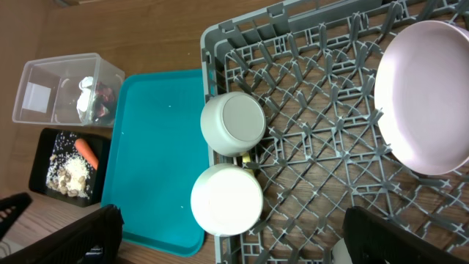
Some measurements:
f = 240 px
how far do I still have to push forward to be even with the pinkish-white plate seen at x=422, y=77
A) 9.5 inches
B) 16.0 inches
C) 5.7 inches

A

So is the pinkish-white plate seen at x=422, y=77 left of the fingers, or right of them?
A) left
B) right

B

